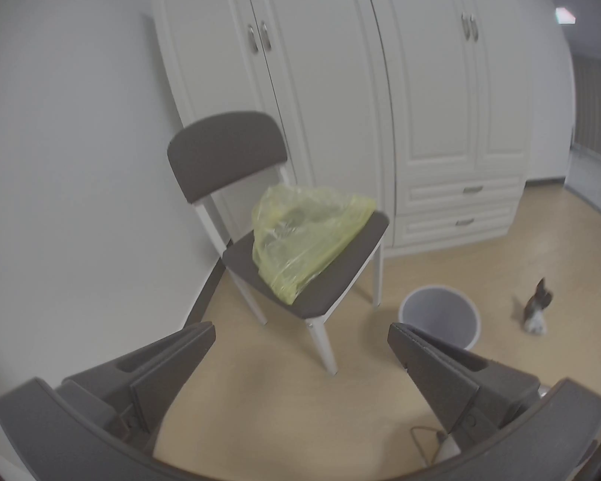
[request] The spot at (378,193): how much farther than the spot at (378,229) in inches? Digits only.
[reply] 10.7
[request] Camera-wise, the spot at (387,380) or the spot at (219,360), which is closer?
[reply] spot at (387,380)
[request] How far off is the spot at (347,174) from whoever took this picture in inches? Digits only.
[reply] 28.4
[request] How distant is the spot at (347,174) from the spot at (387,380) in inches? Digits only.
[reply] 29.7
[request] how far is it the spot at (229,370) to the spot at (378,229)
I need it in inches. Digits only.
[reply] 29.8
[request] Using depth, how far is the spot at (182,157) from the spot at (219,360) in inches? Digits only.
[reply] 30.6
